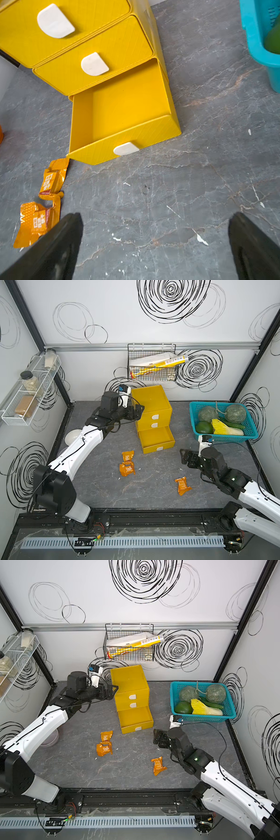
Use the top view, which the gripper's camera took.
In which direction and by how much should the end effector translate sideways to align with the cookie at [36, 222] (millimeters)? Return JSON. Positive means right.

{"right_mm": -212}

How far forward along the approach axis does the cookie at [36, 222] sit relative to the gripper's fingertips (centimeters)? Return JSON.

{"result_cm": 14.2}

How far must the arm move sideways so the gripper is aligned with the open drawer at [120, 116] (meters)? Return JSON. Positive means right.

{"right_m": -0.073}

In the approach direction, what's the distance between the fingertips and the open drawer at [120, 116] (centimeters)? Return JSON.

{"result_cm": 26.6}

